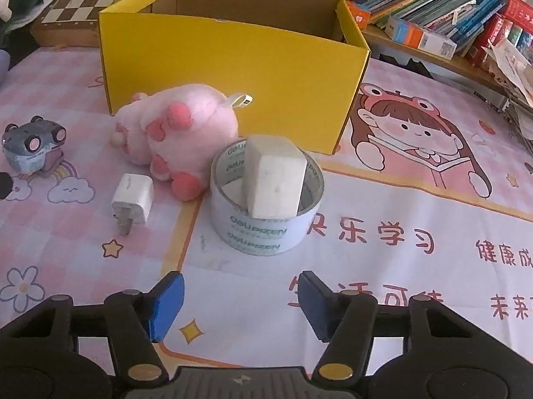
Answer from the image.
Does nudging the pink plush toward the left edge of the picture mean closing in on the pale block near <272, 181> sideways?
no
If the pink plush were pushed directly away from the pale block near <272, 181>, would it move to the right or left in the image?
left
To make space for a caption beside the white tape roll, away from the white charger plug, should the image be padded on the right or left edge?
right
